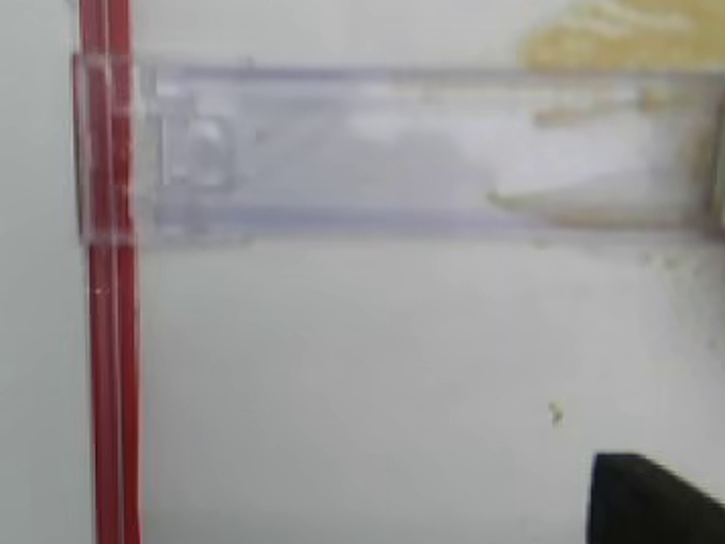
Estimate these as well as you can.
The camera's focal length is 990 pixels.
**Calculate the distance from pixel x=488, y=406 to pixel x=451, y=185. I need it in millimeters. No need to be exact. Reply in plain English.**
The segment joining pixel x=488, y=406 and pixel x=451, y=185 has a length of 52 mm.

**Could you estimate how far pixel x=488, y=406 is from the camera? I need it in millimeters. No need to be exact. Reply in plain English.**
The distance from the camera to pixel x=488, y=406 is 231 mm.

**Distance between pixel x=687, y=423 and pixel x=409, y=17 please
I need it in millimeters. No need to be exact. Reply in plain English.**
Pixel x=687, y=423 and pixel x=409, y=17 are 111 mm apart.

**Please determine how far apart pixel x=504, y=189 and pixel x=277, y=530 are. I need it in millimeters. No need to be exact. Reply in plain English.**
Between pixel x=504, y=189 and pixel x=277, y=530, the distance is 96 mm.

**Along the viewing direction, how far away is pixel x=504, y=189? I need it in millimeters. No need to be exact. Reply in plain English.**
In this image, the depth of pixel x=504, y=189 is roughly 220 mm.

